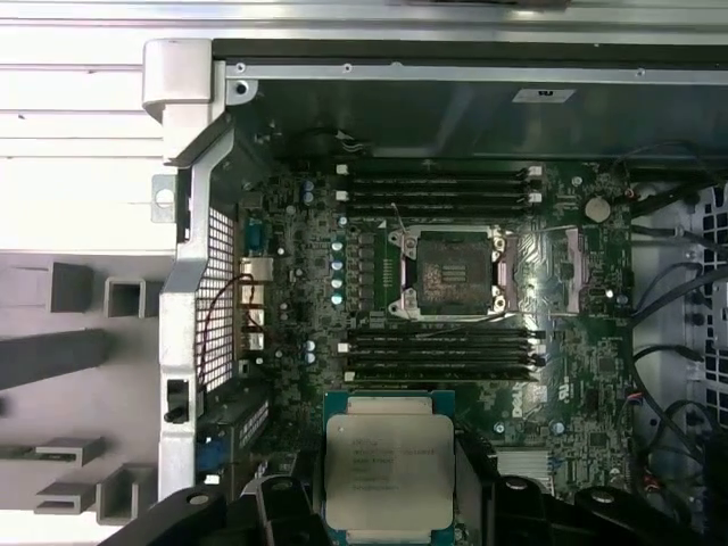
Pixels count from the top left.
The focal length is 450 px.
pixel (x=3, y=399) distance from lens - 36 cm
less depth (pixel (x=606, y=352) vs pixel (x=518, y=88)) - pixel (x=518, y=88)
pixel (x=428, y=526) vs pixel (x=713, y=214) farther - pixel (x=713, y=214)
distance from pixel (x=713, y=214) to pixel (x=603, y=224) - 9 cm
